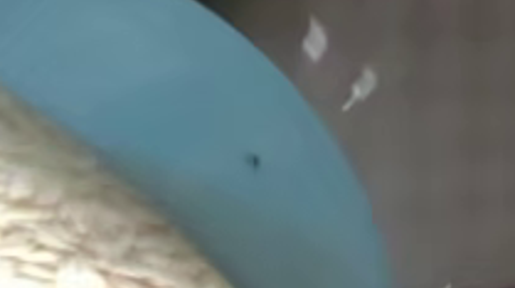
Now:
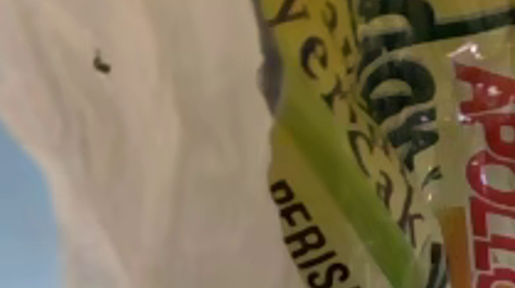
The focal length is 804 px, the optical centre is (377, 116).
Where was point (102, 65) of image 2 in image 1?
out of view
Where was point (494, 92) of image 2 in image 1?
out of view
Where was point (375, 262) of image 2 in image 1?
moved
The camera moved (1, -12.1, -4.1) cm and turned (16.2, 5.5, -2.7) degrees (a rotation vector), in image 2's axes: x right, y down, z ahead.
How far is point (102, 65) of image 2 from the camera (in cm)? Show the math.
Same point in image 1: out of view, so can't triangulate
Depth by eye ≈ 16.1 cm
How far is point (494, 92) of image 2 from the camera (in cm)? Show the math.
Same point in image 1: out of view, so can't triangulate
Depth by eye ≈ 8.7 cm
